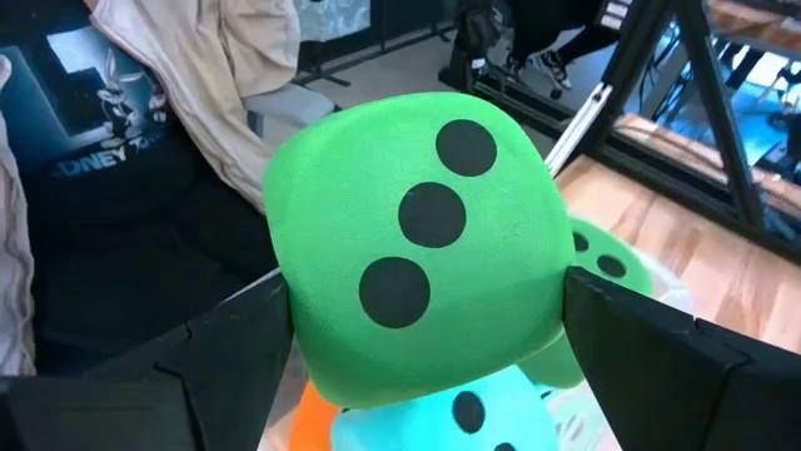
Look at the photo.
Which would a tape measure from the camera show a bigger reading for, the bright green die located at <419, 244> or the orange die located at <313, 420>? Answer: the orange die
Moving the bright green die located at <419, 244> and the orange die located at <313, 420> only sideways so that one eclipses the other as seen from the camera, which does the eclipsing, the orange die located at <313, 420> or the bright green die located at <419, 244>? Answer: the bright green die
A caption banner slides in from one edge of the photo. From which edge, top or bottom, must it come to cover the orange die located at <313, 420> before the bright green die located at <419, 244>? Answer: bottom
